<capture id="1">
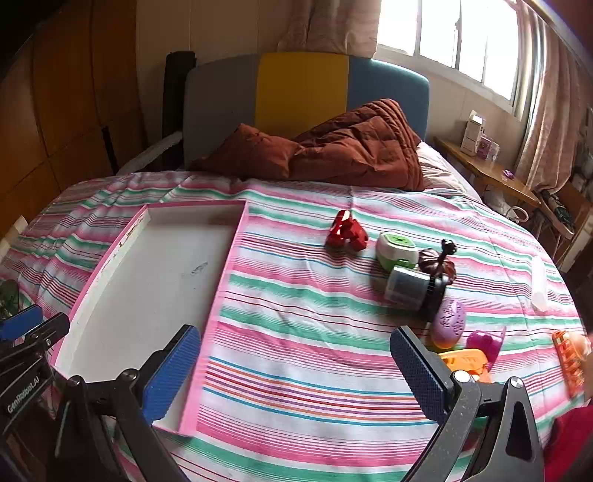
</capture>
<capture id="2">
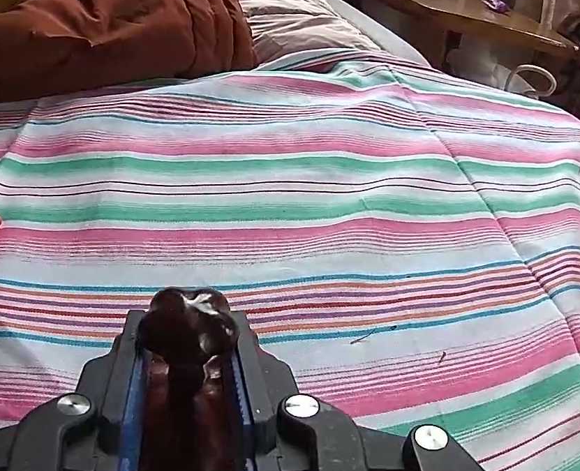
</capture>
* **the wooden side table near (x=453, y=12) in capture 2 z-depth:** 718 millimeters
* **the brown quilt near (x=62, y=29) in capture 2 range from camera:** 292 millimeters
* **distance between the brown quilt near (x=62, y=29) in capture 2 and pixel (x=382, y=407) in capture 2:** 355 millimeters
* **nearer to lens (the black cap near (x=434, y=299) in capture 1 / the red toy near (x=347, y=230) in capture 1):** the black cap
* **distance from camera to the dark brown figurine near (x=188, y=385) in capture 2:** 97 millimeters
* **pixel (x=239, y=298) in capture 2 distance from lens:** 190 millimeters
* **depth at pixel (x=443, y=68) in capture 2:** 868 millimeters
